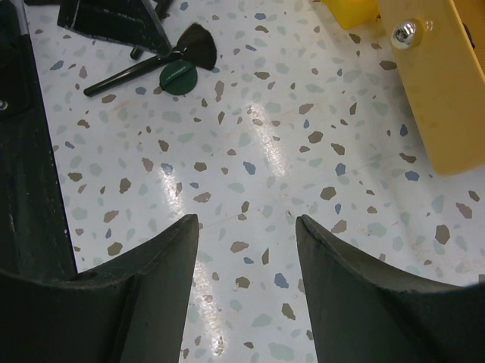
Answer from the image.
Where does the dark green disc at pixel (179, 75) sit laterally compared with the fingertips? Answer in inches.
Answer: 3.6 to the left
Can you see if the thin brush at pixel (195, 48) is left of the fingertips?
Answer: Yep.
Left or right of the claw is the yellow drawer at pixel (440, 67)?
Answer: right
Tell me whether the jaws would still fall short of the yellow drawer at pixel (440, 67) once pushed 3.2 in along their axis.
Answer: Yep.
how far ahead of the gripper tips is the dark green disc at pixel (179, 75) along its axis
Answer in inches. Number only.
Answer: 11.0
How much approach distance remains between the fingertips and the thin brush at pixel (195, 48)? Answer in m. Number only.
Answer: 0.316
